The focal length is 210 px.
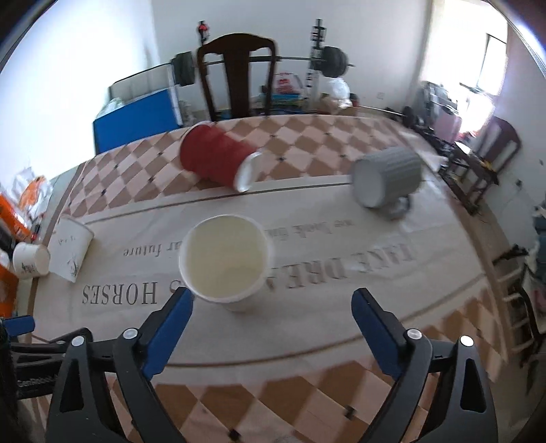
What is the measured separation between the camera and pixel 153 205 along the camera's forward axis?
295 millimetres

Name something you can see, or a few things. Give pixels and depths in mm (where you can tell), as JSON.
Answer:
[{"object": "white paper cup", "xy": [227, 262]}, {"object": "red cup", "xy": [218, 158], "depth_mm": 269}, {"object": "dark chair", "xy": [237, 75], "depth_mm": 864}, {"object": "grey mug", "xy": [387, 177], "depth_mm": 234}]

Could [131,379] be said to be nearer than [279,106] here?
Yes

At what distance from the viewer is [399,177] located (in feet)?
0.78

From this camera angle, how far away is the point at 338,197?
30.5cm

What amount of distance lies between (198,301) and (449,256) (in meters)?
0.37

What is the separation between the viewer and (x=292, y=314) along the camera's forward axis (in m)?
0.21

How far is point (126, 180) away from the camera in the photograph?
334mm

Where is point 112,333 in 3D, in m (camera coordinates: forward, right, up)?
(0.183, -0.196, -0.126)

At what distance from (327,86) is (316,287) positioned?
205.4 cm

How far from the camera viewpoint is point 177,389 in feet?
0.52

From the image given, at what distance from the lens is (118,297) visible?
210 mm

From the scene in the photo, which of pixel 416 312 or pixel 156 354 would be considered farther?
pixel 416 312

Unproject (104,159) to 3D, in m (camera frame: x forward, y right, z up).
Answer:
(0.388, -0.423, 0.184)

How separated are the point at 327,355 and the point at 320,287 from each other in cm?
7.7

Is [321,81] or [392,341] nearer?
[392,341]

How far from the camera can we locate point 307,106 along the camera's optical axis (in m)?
1.86

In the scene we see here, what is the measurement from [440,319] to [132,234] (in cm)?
45.1
